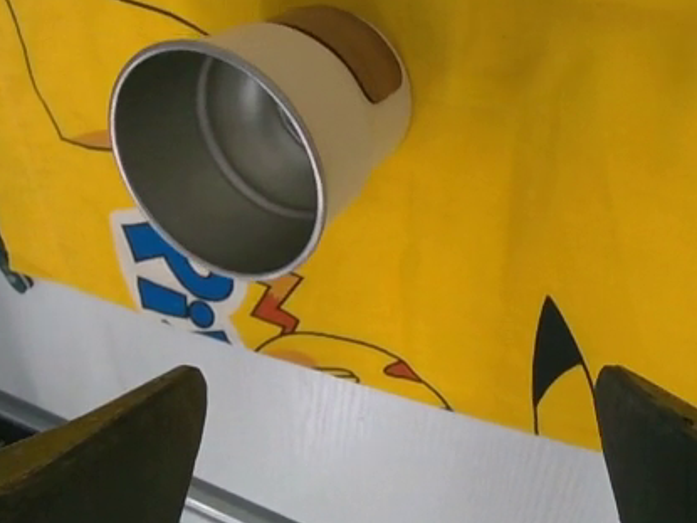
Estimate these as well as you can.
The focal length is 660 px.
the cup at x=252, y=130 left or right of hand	Left
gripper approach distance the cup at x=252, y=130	12.1 centimetres
